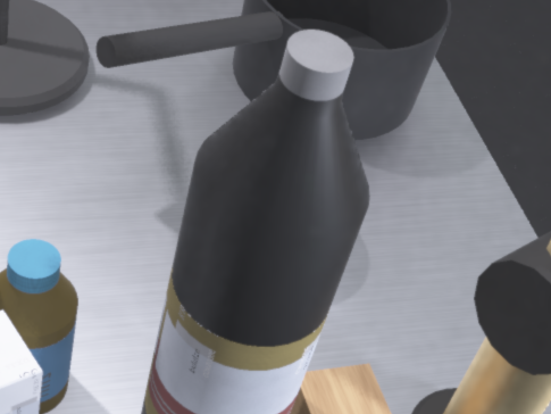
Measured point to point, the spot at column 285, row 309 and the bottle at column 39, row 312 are 16cm apart.
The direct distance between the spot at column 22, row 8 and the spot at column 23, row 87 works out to 10cm.
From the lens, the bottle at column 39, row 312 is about 64cm away.
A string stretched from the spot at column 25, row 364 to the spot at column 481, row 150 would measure 57cm.
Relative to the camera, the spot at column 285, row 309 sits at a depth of 56cm.
